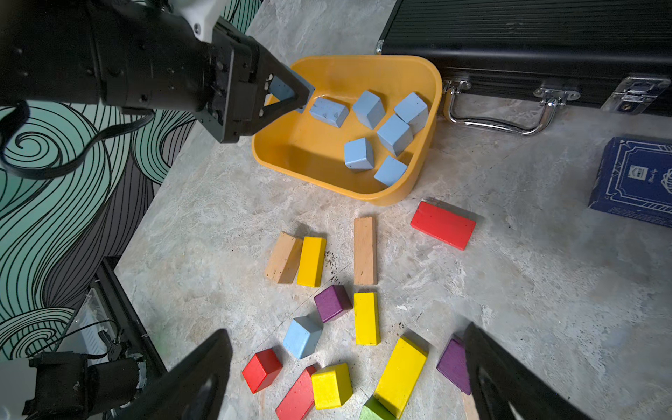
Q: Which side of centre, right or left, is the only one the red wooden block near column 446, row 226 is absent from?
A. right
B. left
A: B. left
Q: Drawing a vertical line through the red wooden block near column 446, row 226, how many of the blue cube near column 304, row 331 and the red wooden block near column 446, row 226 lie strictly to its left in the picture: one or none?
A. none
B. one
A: B. one
